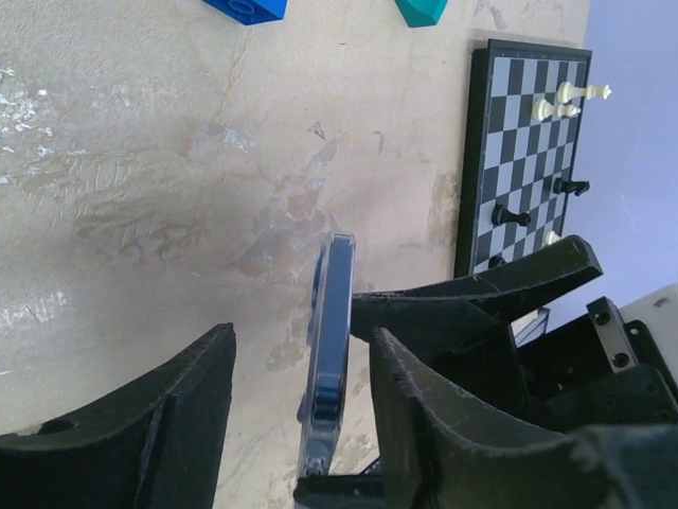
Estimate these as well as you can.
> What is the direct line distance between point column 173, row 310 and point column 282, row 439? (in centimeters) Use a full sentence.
Measured point to point, point column 173, row 310 and point column 282, row 439 are 16.2 cm apart.
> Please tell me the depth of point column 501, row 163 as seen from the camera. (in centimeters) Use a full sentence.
The range from the camera to point column 501, row 163 is 50.1 cm.
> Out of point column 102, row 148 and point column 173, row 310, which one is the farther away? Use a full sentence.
Of point column 102, row 148 and point column 173, row 310, the more remote from the camera is point column 173, row 310.
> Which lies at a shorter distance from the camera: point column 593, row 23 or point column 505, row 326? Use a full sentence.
Of point column 593, row 23 and point column 505, row 326, the shallower in depth is point column 505, row 326.
